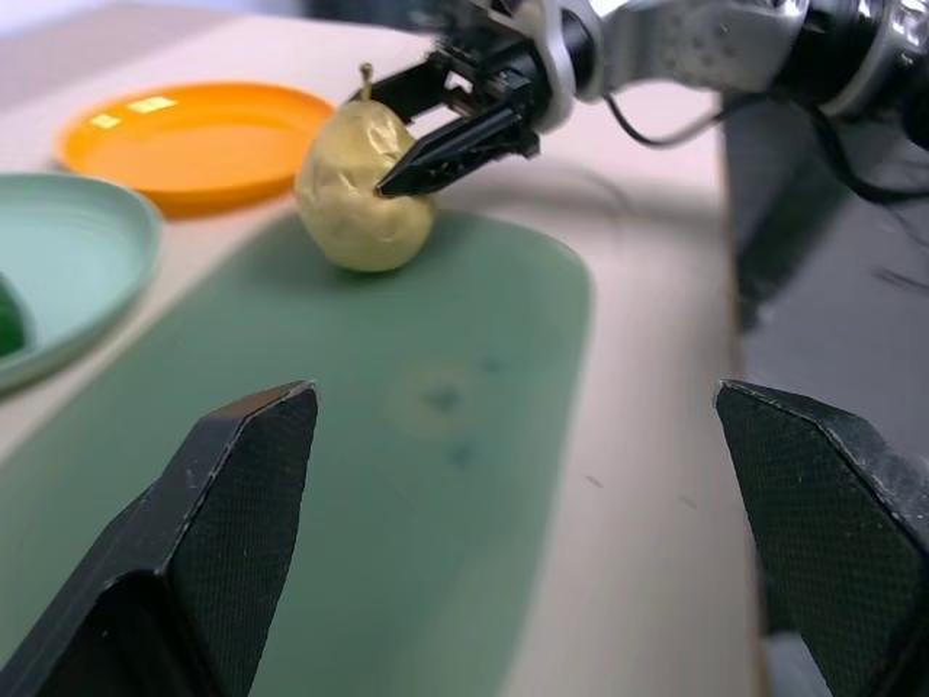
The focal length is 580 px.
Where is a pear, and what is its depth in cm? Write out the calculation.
Location: (366, 231)
Endpoints: (324, 125), (408, 262)
Span in the image = √((408 - 324)² + (262 - 125)²) = 161 px
Physical span ≈ 8.1 cm
Depth = focal length · physical span / span in the image = 580 · 8.1 / 161 = 29.2 cm
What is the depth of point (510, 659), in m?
0.177
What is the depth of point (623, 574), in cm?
20.0
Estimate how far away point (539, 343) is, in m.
0.286
